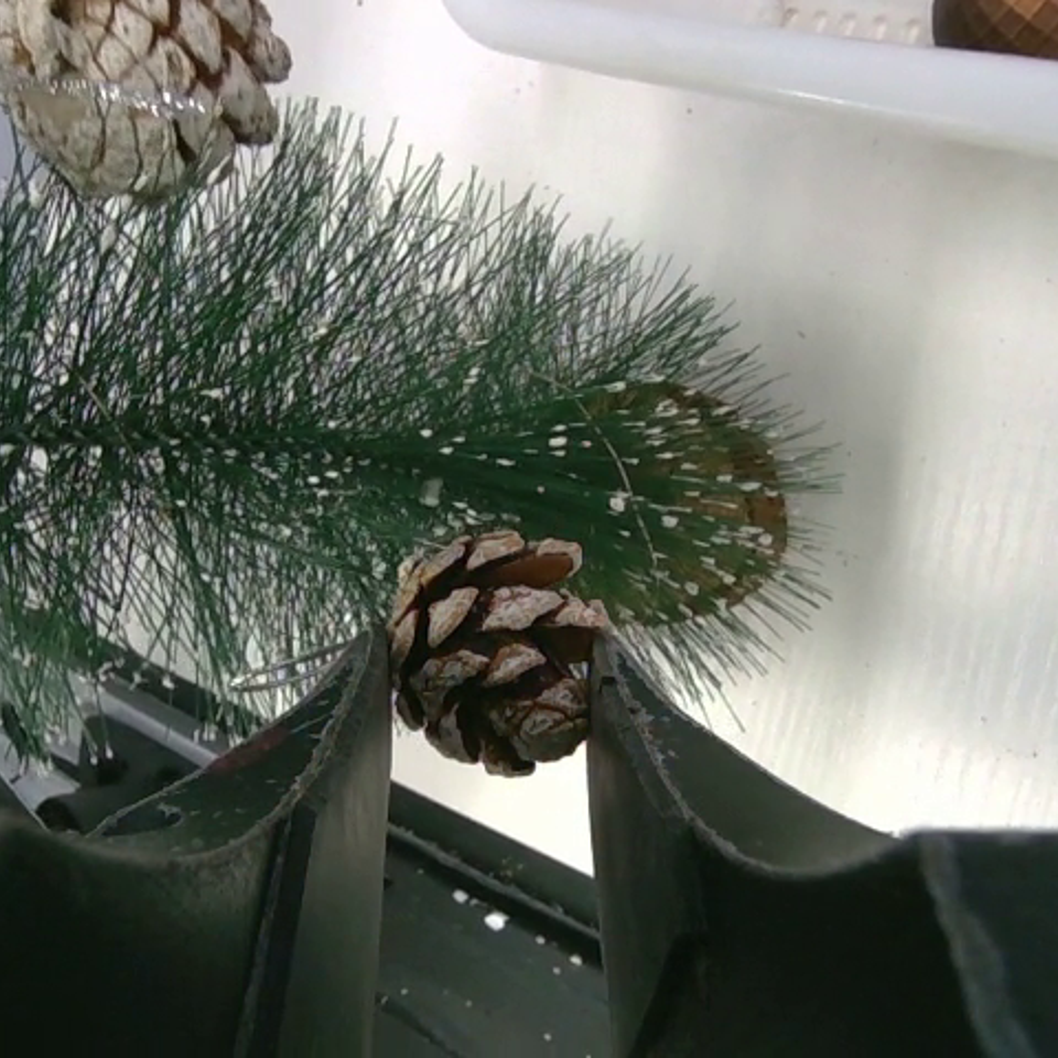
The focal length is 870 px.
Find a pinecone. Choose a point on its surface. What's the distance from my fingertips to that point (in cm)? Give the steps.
Where the fingertips would meet: pixel (498, 654), depth ≈ 14.9 cm
Pinecone: pixel (492, 644), depth ≈ 14.0 cm
Forward = object depth − fingertip depth = 14.0 − 14.9 = -0.9 cm
Right of the fingertips ≈ -0.1 cm
Down from the fingertips ≈ -0.3 cm
Total distance = √(forward² + right² + down²) = √((-0.9)² + (-0.1)² + (-0.3)²) = 1.0 cm
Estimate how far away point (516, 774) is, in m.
0.140
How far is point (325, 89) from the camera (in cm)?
39.7
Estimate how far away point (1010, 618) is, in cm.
22.6
